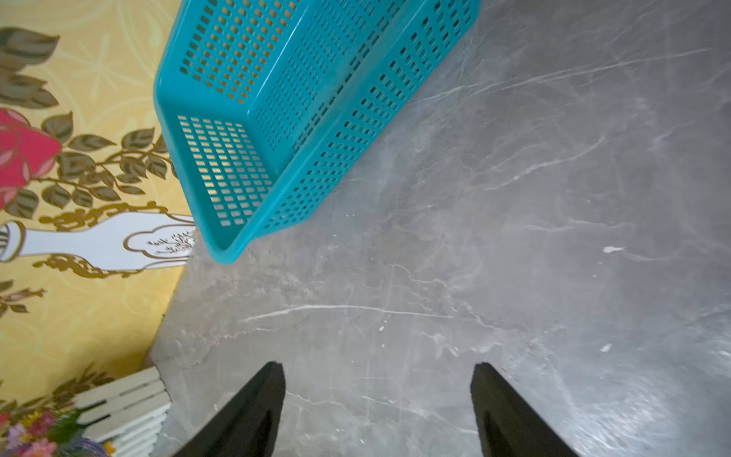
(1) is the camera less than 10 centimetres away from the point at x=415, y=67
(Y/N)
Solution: N
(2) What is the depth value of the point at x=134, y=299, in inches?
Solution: 20.2 inches
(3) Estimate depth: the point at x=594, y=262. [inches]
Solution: 7.4 inches
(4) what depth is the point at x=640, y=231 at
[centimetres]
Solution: 17.6 centimetres
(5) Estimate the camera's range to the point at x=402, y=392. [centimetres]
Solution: 26.4 centimetres
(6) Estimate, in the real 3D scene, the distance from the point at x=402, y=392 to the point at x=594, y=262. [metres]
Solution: 0.202 metres
